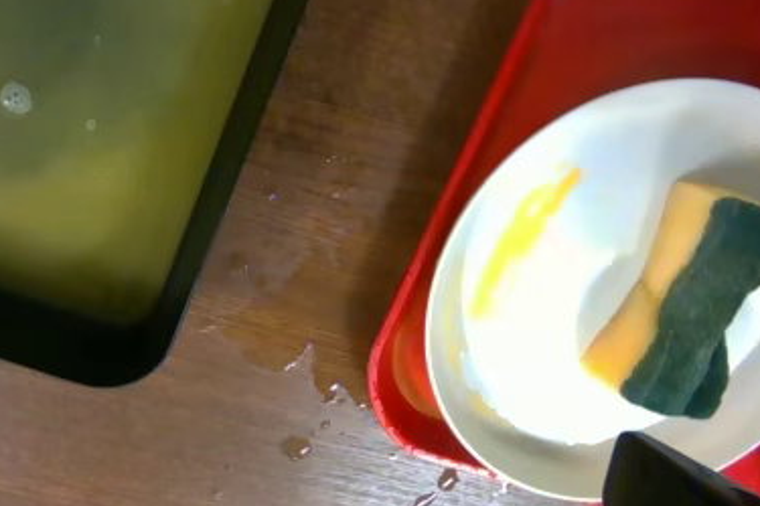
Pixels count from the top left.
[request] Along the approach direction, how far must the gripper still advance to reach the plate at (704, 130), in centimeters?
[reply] It's 18.8 centimeters.
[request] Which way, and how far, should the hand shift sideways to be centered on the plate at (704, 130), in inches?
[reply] Maybe 6.6 inches right.
